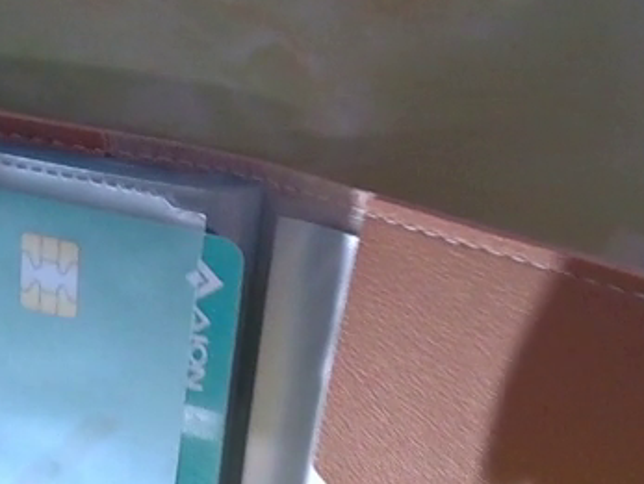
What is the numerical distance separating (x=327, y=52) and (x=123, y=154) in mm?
34

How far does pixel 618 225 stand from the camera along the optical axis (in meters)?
0.107

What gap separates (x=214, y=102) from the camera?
0.369ft

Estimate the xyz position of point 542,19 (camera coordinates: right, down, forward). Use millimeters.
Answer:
(31, -31, 103)

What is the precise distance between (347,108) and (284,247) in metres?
0.023

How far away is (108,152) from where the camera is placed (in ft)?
0.372

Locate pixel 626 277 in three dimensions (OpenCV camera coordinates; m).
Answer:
(0.046, 0.005, 0.106)

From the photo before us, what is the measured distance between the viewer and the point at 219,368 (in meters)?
0.104

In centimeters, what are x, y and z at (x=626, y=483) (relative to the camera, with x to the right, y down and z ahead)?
(4.9, 3.9, 10.9)

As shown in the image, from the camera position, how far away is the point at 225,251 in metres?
0.101

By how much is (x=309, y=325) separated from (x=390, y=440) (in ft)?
0.077

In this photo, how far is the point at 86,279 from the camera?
0.104m

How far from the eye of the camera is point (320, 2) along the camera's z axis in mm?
107

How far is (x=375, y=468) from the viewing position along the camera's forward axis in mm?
115

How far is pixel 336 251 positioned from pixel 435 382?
0.026m

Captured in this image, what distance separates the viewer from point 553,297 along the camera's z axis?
0.106 meters

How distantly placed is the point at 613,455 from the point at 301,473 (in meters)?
0.050

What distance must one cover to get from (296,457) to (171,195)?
45mm
